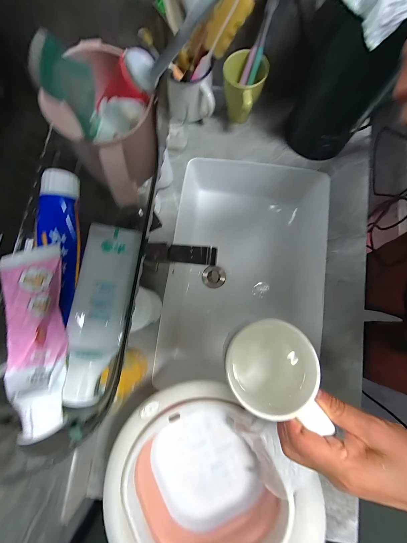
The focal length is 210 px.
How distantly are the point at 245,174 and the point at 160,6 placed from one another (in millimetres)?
320

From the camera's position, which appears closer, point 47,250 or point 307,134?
point 47,250

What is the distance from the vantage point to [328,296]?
45.1 centimetres

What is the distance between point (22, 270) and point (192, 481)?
1.466 ft

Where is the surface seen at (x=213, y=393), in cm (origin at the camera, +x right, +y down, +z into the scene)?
(1.6, 18.9, 33.3)

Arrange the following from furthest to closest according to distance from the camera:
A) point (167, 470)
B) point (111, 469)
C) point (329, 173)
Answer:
point (329, 173) > point (167, 470) > point (111, 469)

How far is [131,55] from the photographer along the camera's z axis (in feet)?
0.40

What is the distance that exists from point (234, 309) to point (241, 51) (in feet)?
1.78

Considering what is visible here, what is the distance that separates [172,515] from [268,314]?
419 mm

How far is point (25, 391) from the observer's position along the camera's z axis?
139mm

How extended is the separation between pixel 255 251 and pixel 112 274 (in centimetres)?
45.4

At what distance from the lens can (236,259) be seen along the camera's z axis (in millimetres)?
577

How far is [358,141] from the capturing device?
0.50 meters

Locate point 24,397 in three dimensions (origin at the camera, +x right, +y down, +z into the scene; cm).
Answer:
(-11.5, 8.1, 13.8)

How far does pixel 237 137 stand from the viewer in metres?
0.50

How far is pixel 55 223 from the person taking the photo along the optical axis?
6.65 inches

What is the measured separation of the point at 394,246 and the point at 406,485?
529 mm

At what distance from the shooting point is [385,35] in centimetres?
26.4

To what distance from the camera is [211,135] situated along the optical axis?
0.50 metres

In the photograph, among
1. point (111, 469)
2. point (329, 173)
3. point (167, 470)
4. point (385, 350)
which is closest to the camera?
point (111, 469)

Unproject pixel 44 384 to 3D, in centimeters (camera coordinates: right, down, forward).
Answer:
(-10.7, 7.6, 14.4)

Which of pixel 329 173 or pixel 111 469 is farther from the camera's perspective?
pixel 329 173
